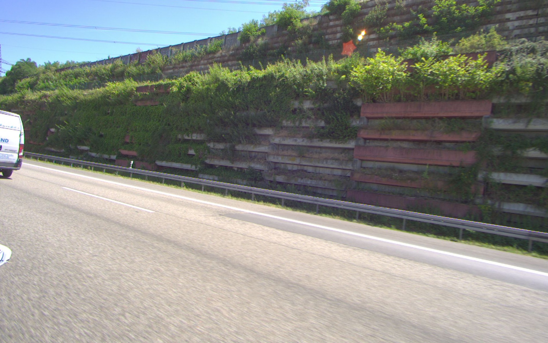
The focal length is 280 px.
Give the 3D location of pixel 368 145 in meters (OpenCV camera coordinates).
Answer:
(5.38, -1.87, 16.19)

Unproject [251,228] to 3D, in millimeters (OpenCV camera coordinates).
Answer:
(-689, 1353, 7996)

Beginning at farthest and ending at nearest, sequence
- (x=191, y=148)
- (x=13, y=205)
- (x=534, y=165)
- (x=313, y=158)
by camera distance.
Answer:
(x=191, y=148) → (x=313, y=158) → (x=534, y=165) → (x=13, y=205)

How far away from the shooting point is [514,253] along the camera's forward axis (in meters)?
9.40

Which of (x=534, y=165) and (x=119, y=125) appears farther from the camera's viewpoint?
(x=119, y=125)

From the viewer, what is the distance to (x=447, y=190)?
45.1 feet

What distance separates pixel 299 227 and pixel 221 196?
8.14 m

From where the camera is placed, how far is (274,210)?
1298cm

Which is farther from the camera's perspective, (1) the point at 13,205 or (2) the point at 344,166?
(2) the point at 344,166

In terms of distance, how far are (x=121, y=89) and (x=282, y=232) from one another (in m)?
29.1

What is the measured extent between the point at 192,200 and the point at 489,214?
44.1ft

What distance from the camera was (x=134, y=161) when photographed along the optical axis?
88.1 ft

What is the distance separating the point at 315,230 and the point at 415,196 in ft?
27.0

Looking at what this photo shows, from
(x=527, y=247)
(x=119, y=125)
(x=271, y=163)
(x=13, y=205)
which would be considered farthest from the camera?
(x=119, y=125)

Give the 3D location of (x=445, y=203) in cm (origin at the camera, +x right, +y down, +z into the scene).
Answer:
(823, 110, 1357)

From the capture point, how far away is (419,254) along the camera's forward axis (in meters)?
7.34

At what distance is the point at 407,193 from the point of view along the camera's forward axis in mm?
14689

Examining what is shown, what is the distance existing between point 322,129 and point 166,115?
49.7 ft

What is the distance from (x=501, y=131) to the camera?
44.9 feet

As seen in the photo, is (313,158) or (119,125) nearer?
(313,158)

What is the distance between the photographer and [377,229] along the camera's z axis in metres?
11.0

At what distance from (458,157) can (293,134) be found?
933 cm

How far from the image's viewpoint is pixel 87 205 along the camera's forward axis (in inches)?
330
